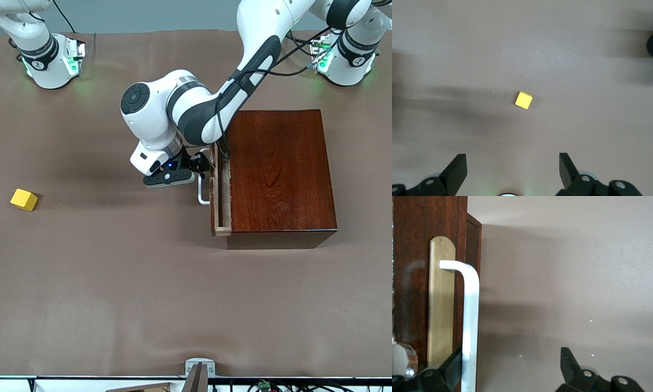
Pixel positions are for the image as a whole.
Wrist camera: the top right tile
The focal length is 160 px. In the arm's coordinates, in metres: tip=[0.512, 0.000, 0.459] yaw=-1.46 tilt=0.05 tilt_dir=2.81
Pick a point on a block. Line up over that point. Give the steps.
Block: pixel (524, 100)
Spot straight below the gripper: (521, 97)
Offset right in the image ≈ 0.009 m
Offset up in the image ≈ -0.011 m
Image right, in the arm's axes = (cos(yaw), sin(yaw)) = (cos(-1.46), sin(-1.46)) = (0.111, -0.994)
Image up, in the arm's axes = (-sin(yaw), cos(yaw)) = (0.994, 0.111)
Move = offset right × image right + offset up × image up = 0.009 × (0.111, -0.994) + (-0.011) × (0.994, 0.111) = (-0.010, -0.010) m
New position = tip + move = (0.512, 0.000) + (-0.010, -0.010) = (0.502, -0.010) m
Length of the move = √((-0.010)² + (-0.010)²) = 0.014 m
Lined up before the move (within 0.02 m)? 0.014 < 0.02, so yes
